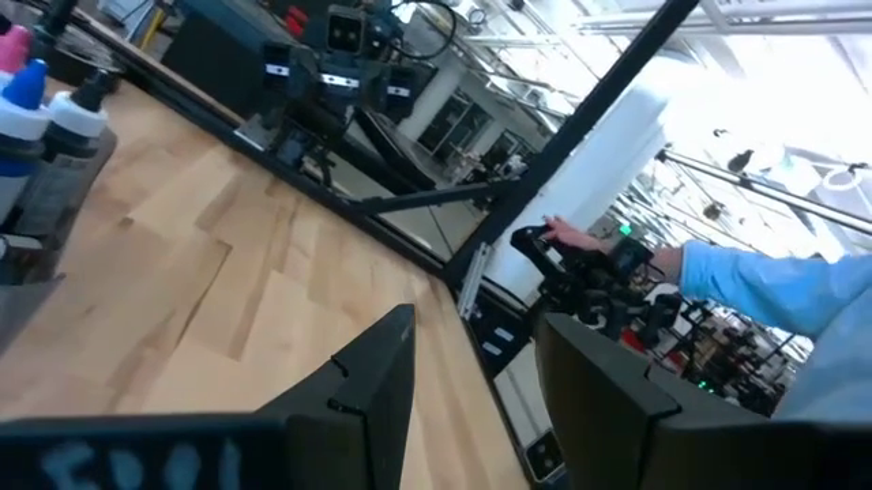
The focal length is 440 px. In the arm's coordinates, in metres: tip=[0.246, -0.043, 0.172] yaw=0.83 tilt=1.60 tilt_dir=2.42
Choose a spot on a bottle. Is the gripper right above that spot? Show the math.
Bottle: pixel (76, 115)
Going straight down, the gripper lands: below the image
Error right in the image ≈ -0.188 m
Error up in the image ≈ 0.141 m
Image right, in the arm's axes = (cos(yaw), sin(yaw)) = (cos(0.83), sin(0.83)) = (0.675, 0.738)
Image up, in the arm's axes = (-sin(yaw), cos(yaw)) = (-0.738, 0.675)
Move = error right × image right + error up × image up = -0.188 × (0.675, 0.738) + 0.141 × (-0.738, 0.675) = (-0.231, -0.044) m
Target = tip + move = (0.246, -0.043) + (-0.231, -0.044) = (0.015, -0.087) m
Distance to move = √((-0.231)² + (-0.044)²) = 0.235 m
Lined up (within 0.02 m)? 0.235 ≥ 0.02, so no
